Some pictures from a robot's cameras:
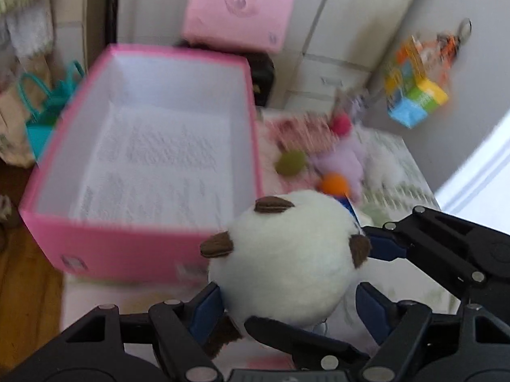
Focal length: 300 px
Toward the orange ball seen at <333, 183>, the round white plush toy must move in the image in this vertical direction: up.
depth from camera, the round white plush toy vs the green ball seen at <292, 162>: closer
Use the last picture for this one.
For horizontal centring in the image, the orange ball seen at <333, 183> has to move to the left.
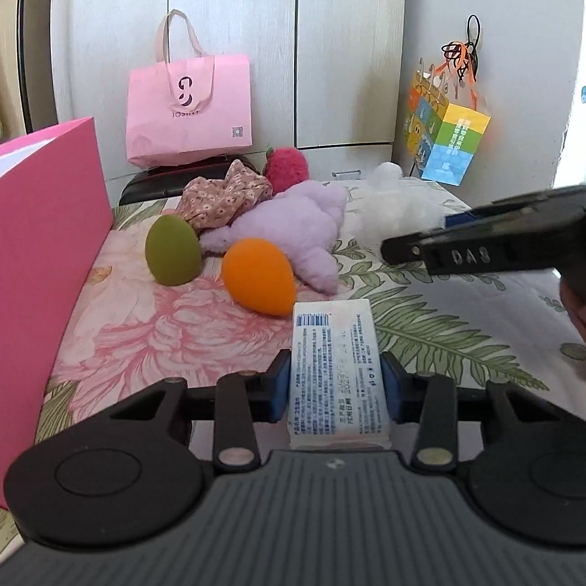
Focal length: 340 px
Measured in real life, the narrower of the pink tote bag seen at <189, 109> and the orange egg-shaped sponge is the orange egg-shaped sponge.
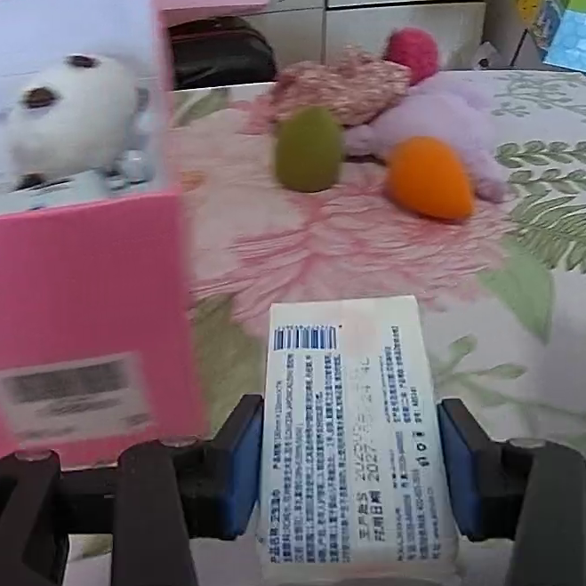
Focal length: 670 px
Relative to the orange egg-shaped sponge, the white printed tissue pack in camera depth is closer.
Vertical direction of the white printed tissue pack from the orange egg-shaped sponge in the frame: down
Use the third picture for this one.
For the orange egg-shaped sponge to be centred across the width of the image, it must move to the left.
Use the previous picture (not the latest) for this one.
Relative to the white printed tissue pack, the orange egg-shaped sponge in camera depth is farther.
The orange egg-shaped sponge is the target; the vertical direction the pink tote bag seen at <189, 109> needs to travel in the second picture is down.
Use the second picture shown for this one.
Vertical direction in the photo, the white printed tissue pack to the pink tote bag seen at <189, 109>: up.
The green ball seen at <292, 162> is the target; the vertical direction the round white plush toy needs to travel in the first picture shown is up.
